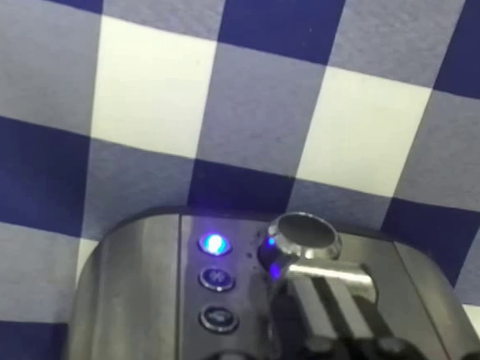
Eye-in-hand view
Picture this frame reflected across its vertical center line. On which side of the blue light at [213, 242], left or right, does the round knob land?
A. right
B. left
B
If the image were flipped vertically, which would be further left, the blue light or the round knob?
A. the round knob
B. the blue light
B
